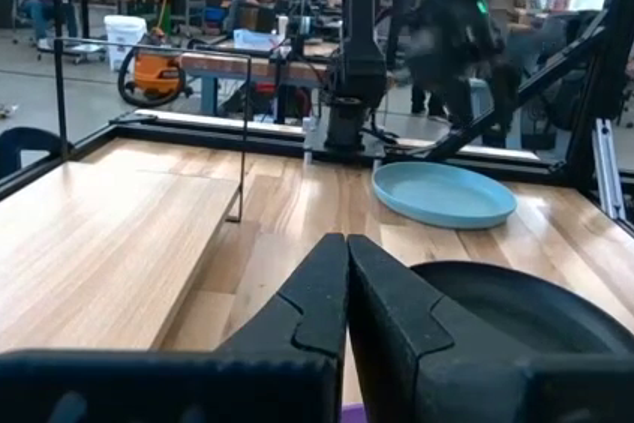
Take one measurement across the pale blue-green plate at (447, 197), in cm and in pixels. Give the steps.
Actual size ≈ 18.0 cm
Edge pixels: (374, 180), (513, 211)
Size in the image = √((513 − 374)² + (211 − 180)²) = 142 px
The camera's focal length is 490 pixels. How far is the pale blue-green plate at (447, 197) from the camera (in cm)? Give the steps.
Distance = focal length × actual size ÷ size in the image = 490 × 18.0 ÷ 142 = 62.1 cm
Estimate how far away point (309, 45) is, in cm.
201.9
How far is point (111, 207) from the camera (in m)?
0.44
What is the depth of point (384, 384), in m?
0.07
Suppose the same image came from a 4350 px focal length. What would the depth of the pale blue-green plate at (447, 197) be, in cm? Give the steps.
Distance = focal length × actual size ÷ size in the image = 4350 × 18.0 ÷ 142 = 551.4 cm
